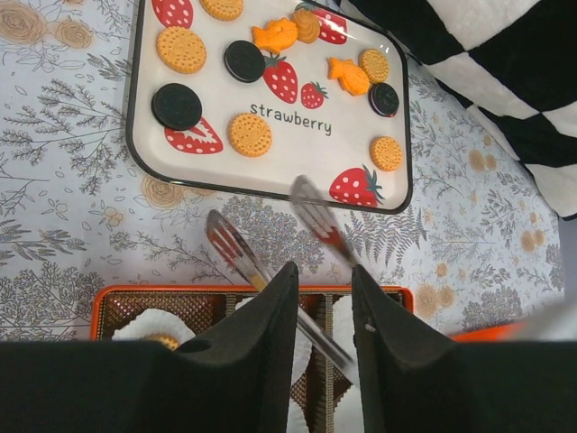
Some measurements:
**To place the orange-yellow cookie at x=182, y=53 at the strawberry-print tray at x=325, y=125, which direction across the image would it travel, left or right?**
right

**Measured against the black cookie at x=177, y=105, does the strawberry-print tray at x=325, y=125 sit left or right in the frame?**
right

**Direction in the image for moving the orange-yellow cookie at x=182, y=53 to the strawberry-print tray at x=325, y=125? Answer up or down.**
down

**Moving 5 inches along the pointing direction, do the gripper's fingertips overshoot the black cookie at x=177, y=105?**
nope

